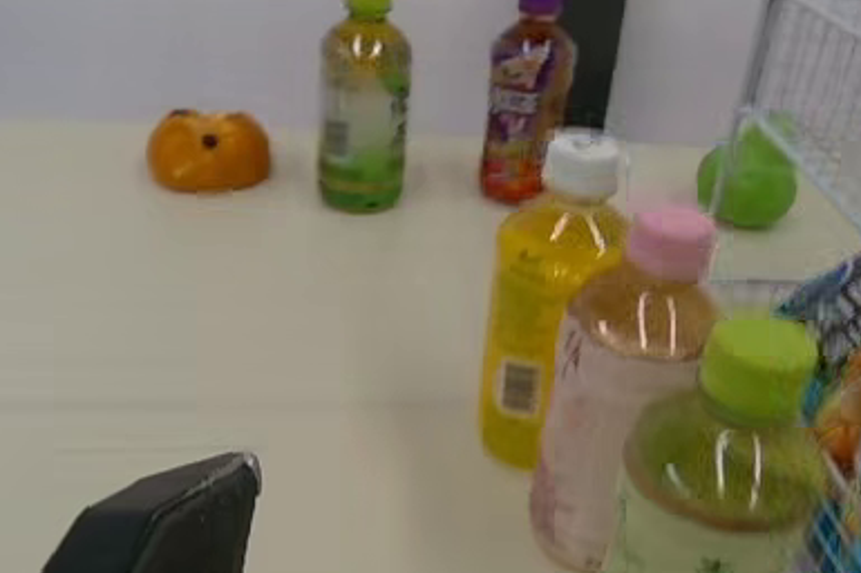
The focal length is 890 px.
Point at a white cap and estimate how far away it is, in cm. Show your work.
Pixel: (580, 166)
Edges: (545, 156), (618, 170)
Span in the image = √((618 − 545)² + (170 − 156)²) = 74 px
Actual span ≈ 2.9 cm
Distance = focal length × actual span ÷ span in the image = 890 × 2.9 ÷ 74 = 34.9 cm
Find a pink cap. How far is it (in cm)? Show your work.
Pixel: (674, 236)
Edges: (632, 231), (712, 251)
Span in the image = √((712 − 632)² + (251 − 231)²) = 82 px
Actual span ≈ 2.8 cm
Distance = focal length × actual span ÷ span in the image = 890 × 2.8 ÷ 82 = 30.4 cm
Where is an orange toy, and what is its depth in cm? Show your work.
Pixel: (202, 151)
Edges: (148, 151), (269, 151)
Span in the image = 269 − 148 = 121 px
Actual span ≈ 8.4 cm
Distance = focal length × actual span ÷ span in the image = 890 × 8.4 ÷ 121 = 61.8 cm
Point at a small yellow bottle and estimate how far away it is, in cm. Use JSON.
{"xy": [560, 240], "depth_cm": 35.4}
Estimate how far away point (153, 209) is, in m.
0.61
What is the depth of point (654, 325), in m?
0.31
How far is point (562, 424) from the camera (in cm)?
33.8
